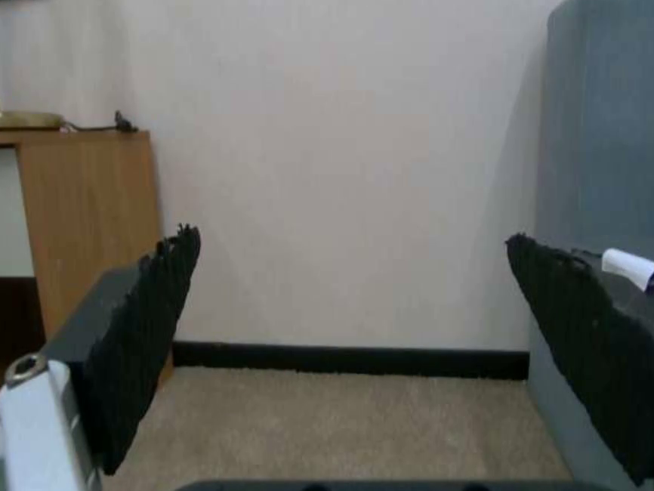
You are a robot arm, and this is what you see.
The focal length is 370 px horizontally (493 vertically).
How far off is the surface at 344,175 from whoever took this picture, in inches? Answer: It's about 31.2 inches away.
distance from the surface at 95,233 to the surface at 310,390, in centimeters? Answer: It's about 48.3 centimeters.
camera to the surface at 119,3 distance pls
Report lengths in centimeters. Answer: 80.3 centimeters or so.
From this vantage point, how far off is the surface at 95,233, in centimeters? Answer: Approximately 65.4 centimeters.
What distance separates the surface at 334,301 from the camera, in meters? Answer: The camera is 0.839 meters from the surface at 334,301.
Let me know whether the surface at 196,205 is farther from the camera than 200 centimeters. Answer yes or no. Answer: No
